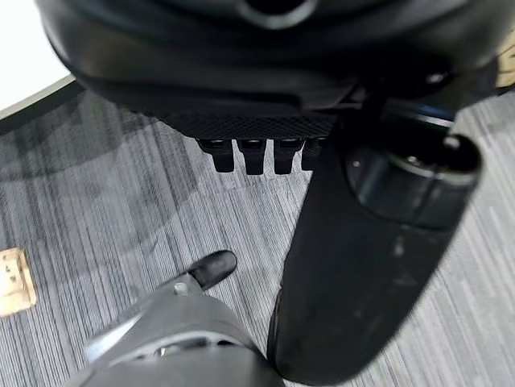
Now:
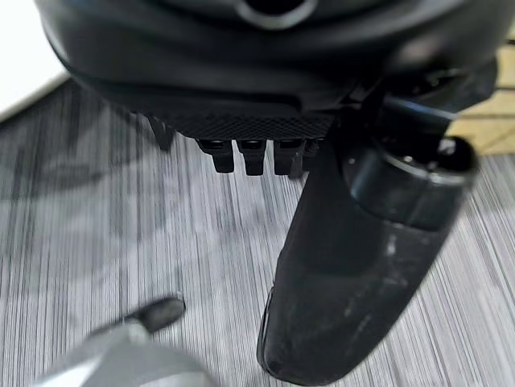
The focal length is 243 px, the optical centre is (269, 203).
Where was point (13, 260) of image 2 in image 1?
[49, 244]
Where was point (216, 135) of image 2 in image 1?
on the gripper
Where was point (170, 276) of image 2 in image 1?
[215, 234]
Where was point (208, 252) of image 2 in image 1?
[243, 207]
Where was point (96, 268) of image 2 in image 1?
[142, 238]
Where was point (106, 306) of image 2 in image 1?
[163, 271]
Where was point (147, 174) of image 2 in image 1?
[166, 140]
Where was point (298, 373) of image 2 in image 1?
on the gripper
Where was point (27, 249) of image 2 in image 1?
[62, 231]
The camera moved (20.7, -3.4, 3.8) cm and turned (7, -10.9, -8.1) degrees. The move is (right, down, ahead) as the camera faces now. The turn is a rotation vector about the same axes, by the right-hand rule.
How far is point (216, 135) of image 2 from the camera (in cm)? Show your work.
In image 1: it moves with the camera, so can't triangulate
Depth ~ 8.2 cm
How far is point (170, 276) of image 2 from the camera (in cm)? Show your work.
In image 1: (215, 234)
Lens distortion: small
Corrected for the turn = (215, 234) rotated by (-7, 10.9, 8.1) degrees = (255, 259)
Disparity in x = 255 - 170 = 85 px
Pixels from centre = 255 - 269 = -14 px
Depth = (focal length * move right - pixels from centre * move ahead) / disparity = (243 * 20.7 - (-14) * 3.8) / 85 = (5030.1 - (-53.2)) / 85 = 5083.3 / 85 = 59.8 cm
